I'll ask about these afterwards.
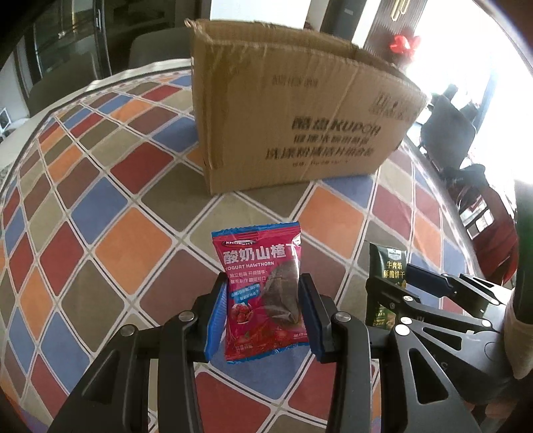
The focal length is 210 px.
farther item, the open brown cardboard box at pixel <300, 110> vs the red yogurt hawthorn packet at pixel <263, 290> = open brown cardboard box
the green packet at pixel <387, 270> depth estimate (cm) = 15.1
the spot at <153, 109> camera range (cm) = 27.2
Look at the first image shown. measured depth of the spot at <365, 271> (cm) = 19.2
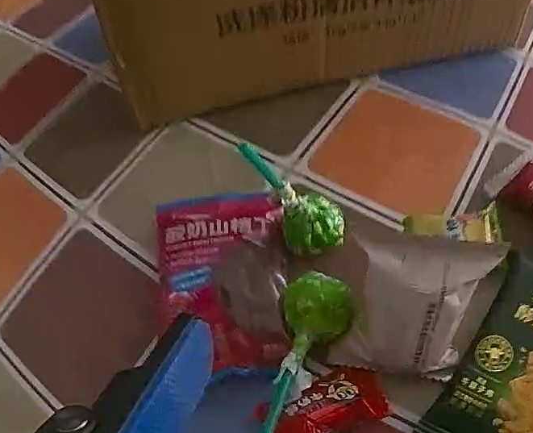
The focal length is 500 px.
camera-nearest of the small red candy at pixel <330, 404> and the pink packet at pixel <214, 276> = small red candy
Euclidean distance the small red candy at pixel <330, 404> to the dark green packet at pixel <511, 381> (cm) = 6.4
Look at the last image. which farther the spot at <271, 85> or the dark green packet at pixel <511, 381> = spot at <271, 85>
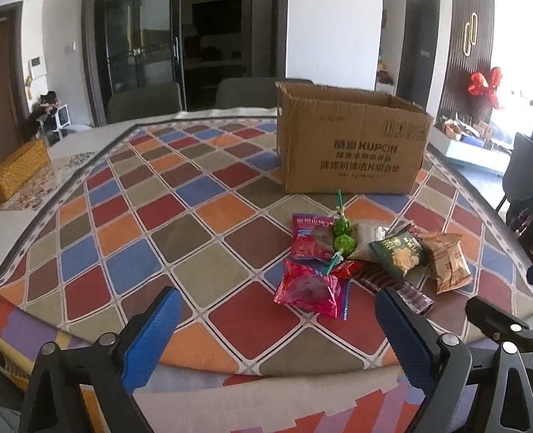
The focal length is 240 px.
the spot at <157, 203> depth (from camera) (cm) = 36.9
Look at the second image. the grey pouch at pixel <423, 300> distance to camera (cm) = 14.7
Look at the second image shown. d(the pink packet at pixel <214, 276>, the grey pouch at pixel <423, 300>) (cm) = 8.0
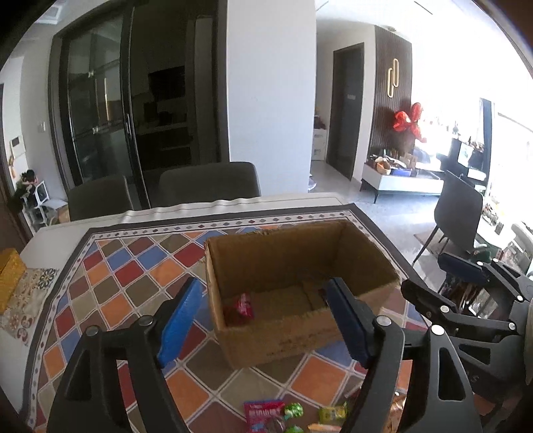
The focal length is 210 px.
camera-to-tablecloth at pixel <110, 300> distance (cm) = 33.8
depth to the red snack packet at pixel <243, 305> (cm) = 30.6
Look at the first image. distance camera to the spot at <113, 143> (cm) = 22.4
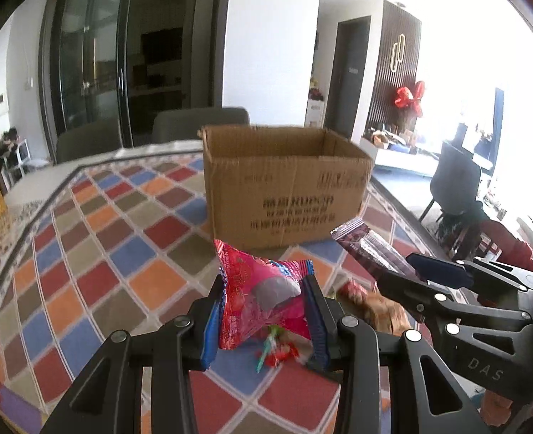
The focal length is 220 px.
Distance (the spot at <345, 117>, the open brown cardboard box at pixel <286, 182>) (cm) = 341.4
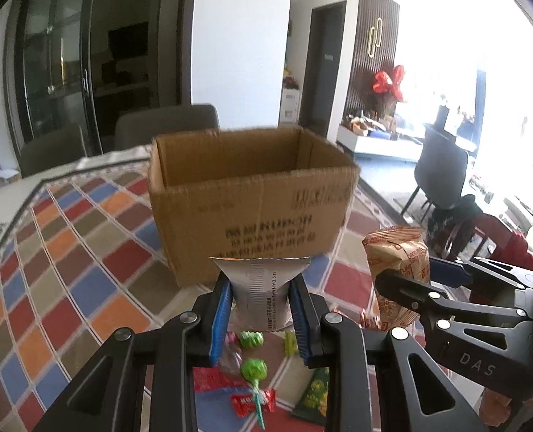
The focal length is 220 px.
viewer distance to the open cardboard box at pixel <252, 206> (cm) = 21.2
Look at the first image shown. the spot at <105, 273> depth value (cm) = 14.9
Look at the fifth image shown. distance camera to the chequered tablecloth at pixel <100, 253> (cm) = 29.0
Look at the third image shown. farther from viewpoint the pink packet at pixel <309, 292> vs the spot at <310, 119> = spot at <310, 119>
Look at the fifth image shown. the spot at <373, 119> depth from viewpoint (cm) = 229.9
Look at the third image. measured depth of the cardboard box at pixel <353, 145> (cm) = 32.0
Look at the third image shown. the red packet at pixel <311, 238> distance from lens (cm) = 28.1
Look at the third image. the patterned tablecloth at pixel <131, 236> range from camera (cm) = 30.9
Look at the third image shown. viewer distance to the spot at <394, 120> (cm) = 29.1
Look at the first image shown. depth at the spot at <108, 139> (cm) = 22.7
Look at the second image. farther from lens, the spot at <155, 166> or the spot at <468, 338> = spot at <155, 166>
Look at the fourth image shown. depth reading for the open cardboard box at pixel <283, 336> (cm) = 19.9
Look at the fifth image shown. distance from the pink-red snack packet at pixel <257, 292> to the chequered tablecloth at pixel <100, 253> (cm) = 33.7
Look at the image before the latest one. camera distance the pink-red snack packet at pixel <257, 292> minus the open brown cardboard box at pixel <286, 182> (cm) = -16.3
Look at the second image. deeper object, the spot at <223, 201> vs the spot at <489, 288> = spot at <223, 201>
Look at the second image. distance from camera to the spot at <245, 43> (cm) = 22.4
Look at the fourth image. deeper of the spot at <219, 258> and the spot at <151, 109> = spot at <151, 109>
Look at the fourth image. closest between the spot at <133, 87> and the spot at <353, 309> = spot at <353, 309>
